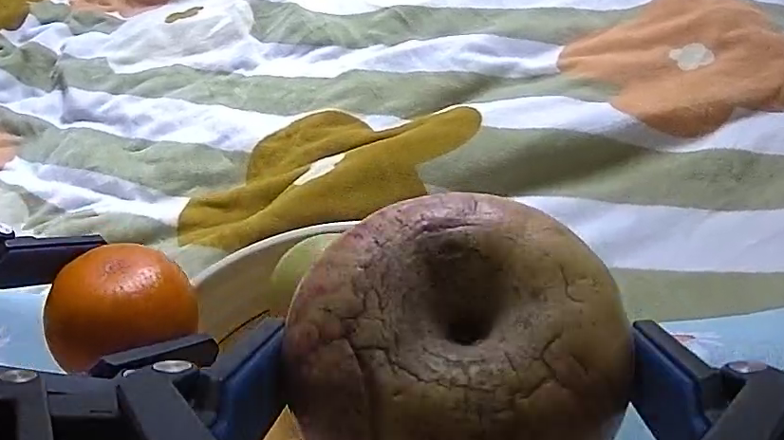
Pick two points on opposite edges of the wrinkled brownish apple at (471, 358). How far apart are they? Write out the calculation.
Actual span ≈ 6.0 cm
Edge pixels: (282, 358), (632, 358)
Span in the image = 632 - 282 = 350 px
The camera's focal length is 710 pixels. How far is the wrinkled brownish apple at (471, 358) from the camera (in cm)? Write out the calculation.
Distance from the camera = focal length × actual span / span in the image = 710 × 6.0 / 350 = 12.2 cm
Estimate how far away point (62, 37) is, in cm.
100.1
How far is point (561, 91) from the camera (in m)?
0.71
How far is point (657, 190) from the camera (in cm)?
60.4
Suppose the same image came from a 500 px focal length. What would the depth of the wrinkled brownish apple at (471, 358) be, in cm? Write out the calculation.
Distance from the camera = focal length × actual span / span in the image = 500 × 6.0 / 350 = 8.6 cm
